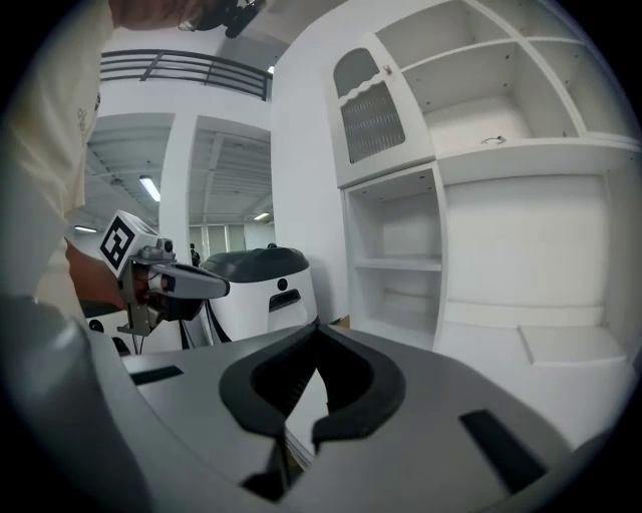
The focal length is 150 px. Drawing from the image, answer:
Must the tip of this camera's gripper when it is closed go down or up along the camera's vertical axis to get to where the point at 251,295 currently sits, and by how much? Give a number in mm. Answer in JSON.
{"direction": "down", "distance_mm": 120}

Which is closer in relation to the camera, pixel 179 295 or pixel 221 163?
pixel 179 295

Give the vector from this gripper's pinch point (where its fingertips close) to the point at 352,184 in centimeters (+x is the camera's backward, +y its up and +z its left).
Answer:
(-34.4, 26.4, -11.7)

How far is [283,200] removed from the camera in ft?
4.217

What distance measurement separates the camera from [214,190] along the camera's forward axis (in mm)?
3050

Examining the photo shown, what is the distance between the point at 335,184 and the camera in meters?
0.816

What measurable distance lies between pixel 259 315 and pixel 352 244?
45.8 centimetres

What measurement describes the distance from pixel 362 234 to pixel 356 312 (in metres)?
0.277

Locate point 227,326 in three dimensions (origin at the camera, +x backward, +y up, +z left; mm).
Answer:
(-541, -313, 378)

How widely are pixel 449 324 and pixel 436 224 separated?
0.373m

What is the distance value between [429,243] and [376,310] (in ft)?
1.133

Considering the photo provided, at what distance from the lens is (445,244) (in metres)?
0.287

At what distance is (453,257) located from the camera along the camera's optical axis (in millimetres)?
437

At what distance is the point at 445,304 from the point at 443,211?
220 millimetres

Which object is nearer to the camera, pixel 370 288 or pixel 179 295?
pixel 179 295

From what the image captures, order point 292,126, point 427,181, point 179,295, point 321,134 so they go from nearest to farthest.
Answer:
point 179,295, point 427,181, point 321,134, point 292,126

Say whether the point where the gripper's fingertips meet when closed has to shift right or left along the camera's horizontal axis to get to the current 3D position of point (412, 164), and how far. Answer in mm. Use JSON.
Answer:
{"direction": "right", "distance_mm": 241}

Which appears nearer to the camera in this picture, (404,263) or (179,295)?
(179,295)

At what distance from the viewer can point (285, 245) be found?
51.84 inches

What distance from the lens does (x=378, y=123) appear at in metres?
0.342

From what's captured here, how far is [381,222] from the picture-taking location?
24.70 inches

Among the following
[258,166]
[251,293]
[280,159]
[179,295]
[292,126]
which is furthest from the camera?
[258,166]

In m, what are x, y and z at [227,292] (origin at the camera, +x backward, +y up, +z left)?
(-0.194, -0.058, 0.129)

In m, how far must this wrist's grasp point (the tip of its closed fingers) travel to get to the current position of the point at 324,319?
0.998

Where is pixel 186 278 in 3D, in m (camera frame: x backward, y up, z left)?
(-0.152, -0.033, 0.163)

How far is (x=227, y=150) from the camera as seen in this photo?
186.0 centimetres

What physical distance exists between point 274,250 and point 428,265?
0.574 meters
